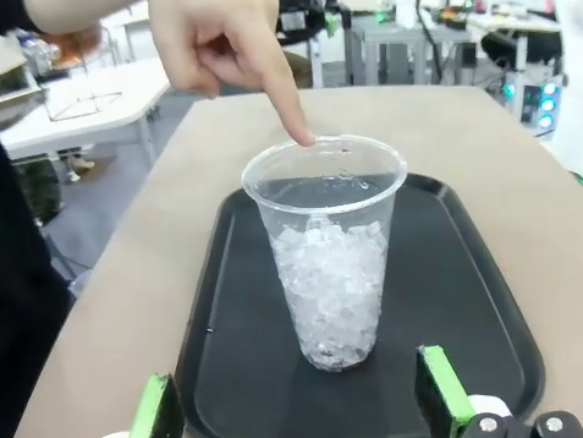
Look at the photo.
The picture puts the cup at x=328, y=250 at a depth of 231 millimeters.
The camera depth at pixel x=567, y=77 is 669 millimeters.
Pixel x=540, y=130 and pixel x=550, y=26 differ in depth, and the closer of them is pixel x=550, y=26.
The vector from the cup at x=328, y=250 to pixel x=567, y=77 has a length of 710 millimeters.
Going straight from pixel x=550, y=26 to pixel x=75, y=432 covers 2860 millimeters.
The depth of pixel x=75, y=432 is 272 millimeters.
